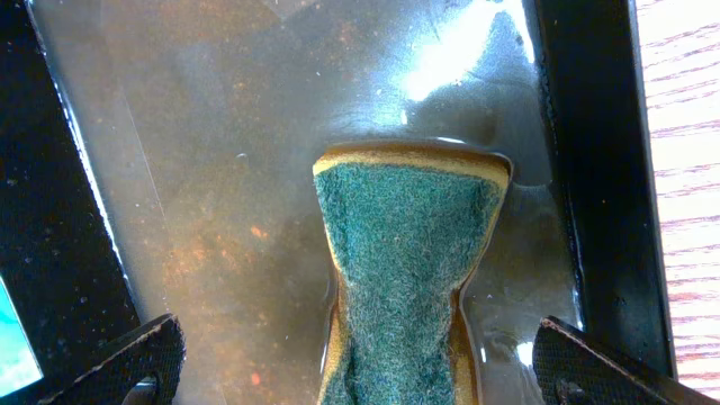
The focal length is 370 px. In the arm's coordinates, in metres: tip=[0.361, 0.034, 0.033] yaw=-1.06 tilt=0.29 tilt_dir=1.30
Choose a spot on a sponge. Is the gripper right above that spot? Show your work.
Sponge: at (411, 197)
Going straight down, the gripper lands at: (379, 273)
Offset right in the image ~ 0.011 m
Offset up in the image ~ 0.035 m
Image right, in the arm's axes = (cos(yaw), sin(yaw)) = (cos(-1.06), sin(-1.06)) = (0.489, -0.872)
Image up, in the arm's axes = (-sin(yaw), cos(yaw)) = (0.872, 0.489)
Move = offset right * image right + offset up * image up = 0.011 * (0.489, -0.872) + 0.035 * (0.872, 0.489) = (0.036, 0.008) m
New position = tip + move = (0.361, 0.034) + (0.036, 0.008) = (0.397, 0.042) m
Distance to move = sqrt(0.036**2 + 0.008**2) = 0.037 m
Lined up (within 0.02 m)? 0.037 >= 0.02, so no
